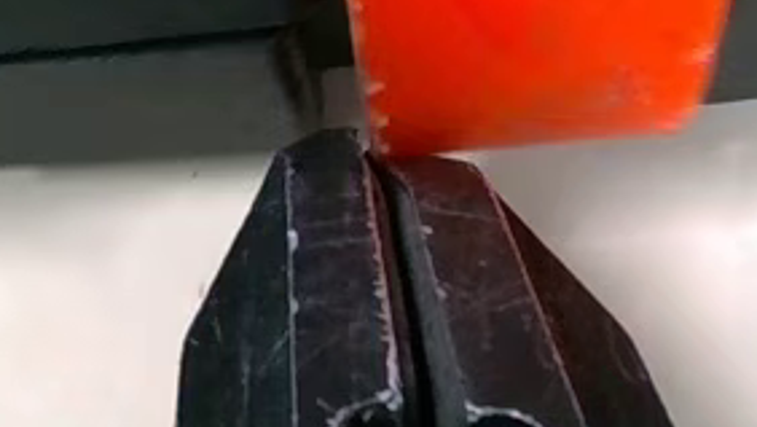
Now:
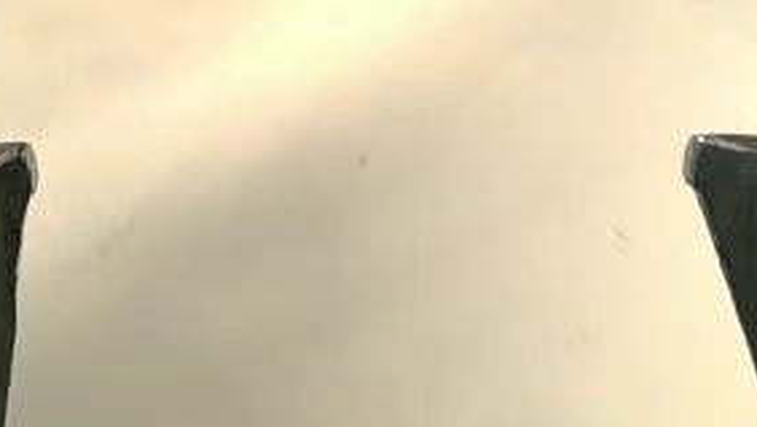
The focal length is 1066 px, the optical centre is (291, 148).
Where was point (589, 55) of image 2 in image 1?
out of view
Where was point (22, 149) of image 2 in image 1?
moved
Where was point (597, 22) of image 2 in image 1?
out of view
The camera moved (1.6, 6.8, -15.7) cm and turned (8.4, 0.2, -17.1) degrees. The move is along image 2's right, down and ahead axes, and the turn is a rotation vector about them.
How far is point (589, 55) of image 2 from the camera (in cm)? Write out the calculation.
Match in image 1: out of view, so can't triangulate
Depth by eye: about 22.7 cm
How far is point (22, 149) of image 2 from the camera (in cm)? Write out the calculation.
Match in image 1: it moved, so can't triangulate
Depth by eye: about 10.1 cm
